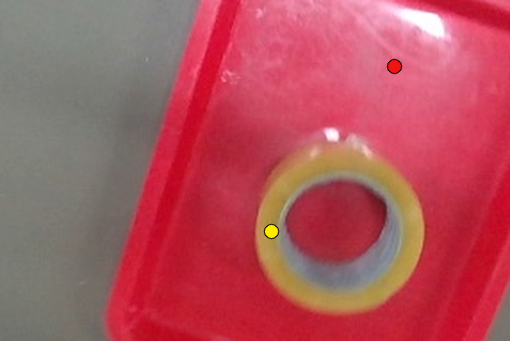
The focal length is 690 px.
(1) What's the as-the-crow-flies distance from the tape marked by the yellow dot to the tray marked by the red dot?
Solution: About 14.4cm
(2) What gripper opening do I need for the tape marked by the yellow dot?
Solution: About 11.3cm
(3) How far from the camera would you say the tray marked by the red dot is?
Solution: About 48.5cm
